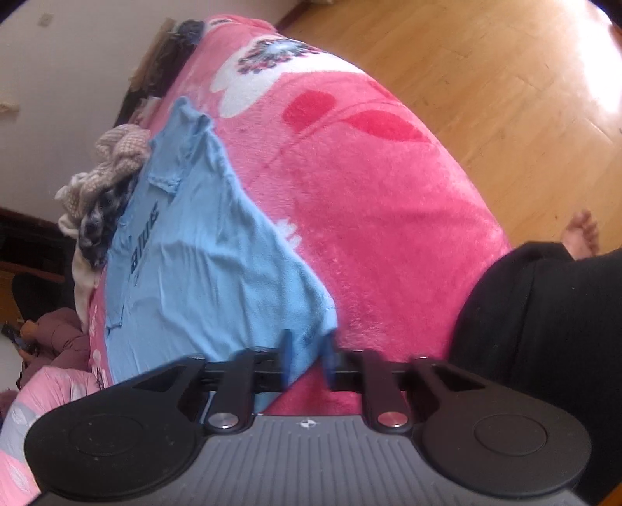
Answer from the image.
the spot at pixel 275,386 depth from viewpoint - 3.5 in
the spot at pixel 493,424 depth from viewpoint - 1.9 in
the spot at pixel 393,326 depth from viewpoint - 5.7 in
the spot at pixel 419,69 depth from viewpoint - 27.6 in
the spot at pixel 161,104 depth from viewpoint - 25.7 in
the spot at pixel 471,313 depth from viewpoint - 4.9 in
